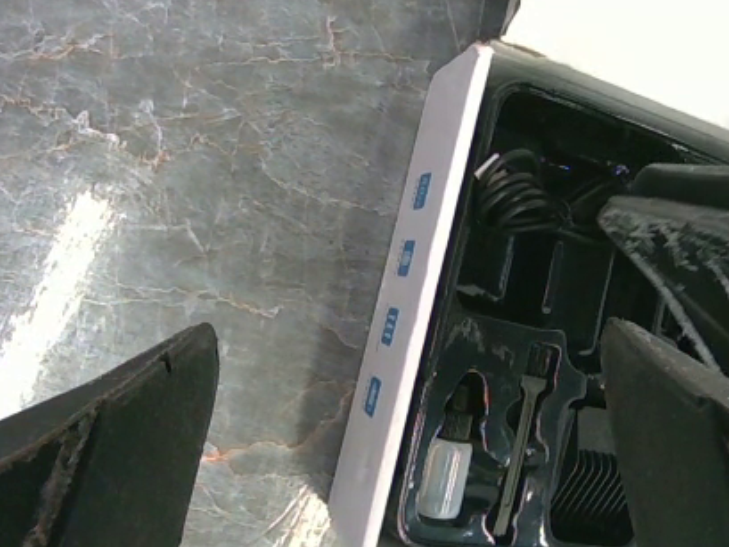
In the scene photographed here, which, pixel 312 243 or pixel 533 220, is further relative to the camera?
pixel 312 243

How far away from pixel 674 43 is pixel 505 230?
112 mm

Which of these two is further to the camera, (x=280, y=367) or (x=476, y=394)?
(x=280, y=367)

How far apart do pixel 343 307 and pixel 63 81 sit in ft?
0.486

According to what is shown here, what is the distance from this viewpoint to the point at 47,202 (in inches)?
11.22

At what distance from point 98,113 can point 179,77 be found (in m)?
0.035

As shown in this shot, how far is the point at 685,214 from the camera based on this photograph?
0.674 feet

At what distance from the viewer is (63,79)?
284 mm

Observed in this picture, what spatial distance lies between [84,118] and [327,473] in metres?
0.184

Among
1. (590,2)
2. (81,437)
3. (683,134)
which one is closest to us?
(81,437)

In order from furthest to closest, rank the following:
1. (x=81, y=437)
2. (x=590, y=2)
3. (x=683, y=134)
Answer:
(x=683, y=134), (x=590, y=2), (x=81, y=437)

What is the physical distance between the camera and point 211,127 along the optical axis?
0.984 feet

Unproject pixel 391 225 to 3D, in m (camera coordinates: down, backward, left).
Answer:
(-0.022, -0.324, -0.013)

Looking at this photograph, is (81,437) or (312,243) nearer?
(81,437)

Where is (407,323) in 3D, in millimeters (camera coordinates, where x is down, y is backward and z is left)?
(19, -272, -17)

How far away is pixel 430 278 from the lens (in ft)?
0.866

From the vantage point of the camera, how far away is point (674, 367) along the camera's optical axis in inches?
4.37

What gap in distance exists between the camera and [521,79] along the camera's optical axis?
27.8cm

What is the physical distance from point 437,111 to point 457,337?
0.097 metres

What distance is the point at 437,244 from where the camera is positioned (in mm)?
265

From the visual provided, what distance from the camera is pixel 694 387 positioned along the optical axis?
0.331ft

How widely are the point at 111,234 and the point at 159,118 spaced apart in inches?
2.03

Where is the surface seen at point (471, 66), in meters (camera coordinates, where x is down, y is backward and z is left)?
(-0.081, -0.268, -0.042)
